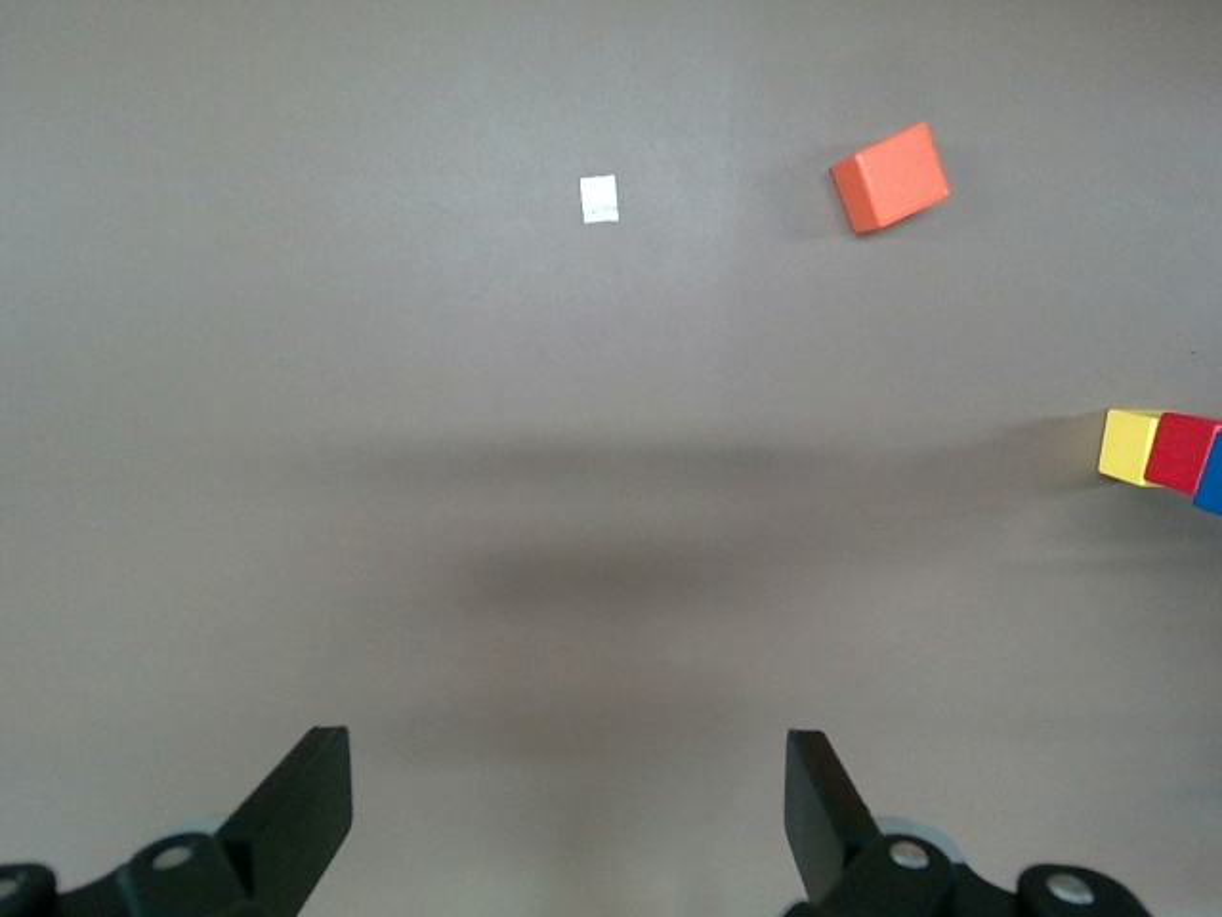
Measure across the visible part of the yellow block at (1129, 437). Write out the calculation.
True size ~ 5.3 cm
Opposite edges: (1128, 481), (1131, 409)
Size in pixels = sqrt((1131 - 1128)**2 + (481 - 409)**2) = 72 px
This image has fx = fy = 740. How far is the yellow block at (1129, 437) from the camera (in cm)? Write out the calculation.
Depth = focal length * true size / size in pixels = 740 * 5.3 / 72 = 54.5 cm
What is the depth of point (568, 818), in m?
0.62
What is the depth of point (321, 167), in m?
0.49
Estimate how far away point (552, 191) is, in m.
0.50
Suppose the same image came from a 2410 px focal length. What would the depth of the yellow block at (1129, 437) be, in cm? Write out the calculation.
Depth = focal length * true size / size in pixels = 2410 * 5.3 / 72 = 177.4 cm
